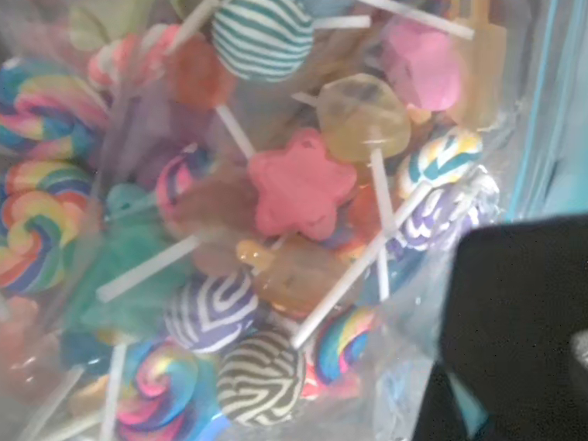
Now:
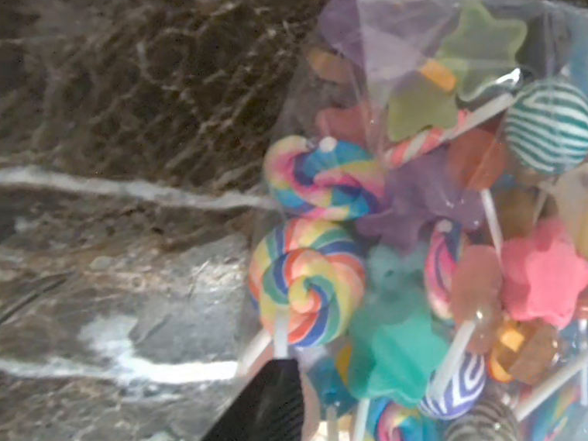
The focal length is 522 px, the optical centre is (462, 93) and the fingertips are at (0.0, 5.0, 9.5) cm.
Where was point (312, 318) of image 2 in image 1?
[29, 259]
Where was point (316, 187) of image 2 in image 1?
[22, 117]
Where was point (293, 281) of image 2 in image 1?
[13, 223]
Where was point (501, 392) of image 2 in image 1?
[280, 319]
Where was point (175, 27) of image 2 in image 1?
out of view
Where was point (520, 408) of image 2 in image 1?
[298, 333]
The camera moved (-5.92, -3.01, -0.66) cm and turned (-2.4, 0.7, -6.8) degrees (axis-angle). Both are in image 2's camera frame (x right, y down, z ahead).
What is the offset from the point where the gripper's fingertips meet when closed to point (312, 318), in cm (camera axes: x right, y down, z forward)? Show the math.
In image 1: (29, 259)
Lens distortion: small
Corrected for the turn = (29, 259) rotated by (2.4, -0.7, 6.8) degrees = (7, 184)
Shift in x = 7 - 312 = -305 px
Pixels from centre = 7 - 462 = -455 px
Depth = (focal length * move right - pixels from centre * move ahead) / shift = (522 * (-5.92) - (-455) * (-0.66)) / (-305) = (-3090.24 - 300.3) / (-305) = -3390.54 / (-305) = 11.1 cm
Right of the camera ~ -3.2 cm
Down from the camera ~ 4.5 cm
From the fingertips = (right, down, depth) - fingertips = (-3.2, 4.5, 11.1) - (0.0, 5.0, 9.5) = (-3.2, -0.5, 1.6) cm
Between the fingers? no
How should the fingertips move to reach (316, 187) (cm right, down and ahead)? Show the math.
In image 1: (22, 117)
Lens distortion: small
Corrected for the turn = (22, 117) rotated by (2.4, -0.7, 6.8) degrees = (12, 42)
Shift in x = 12 - 316 = -304 px
Pixels from centre = 12 - 462 = -450 px
Depth = (focal length * move right - pixels from centre * move ahead) / shift = (522 * (-5.92) - (-450) * (-0.66)) / (-304) = (-3090.24 - 297) / (-304) = -3387.24 / (-304) = 11.1 cm
Right of the camera = (x - centre x) * depth / focal length = (316 - 462) * 11.1 / 522 = -3.1 cm
Down from the camera = (y - centre y) * depth / focal length = (187 - 93) * 11.1 / 522 = 2.0 cm
From the fingertips = (right, down, depth) - fingertips = (-3.1, 2.0, 11.1) - (0.0, 5.0, 9.5) = (-3.1, -3.0, 1.6) cm
Between the fingers? no
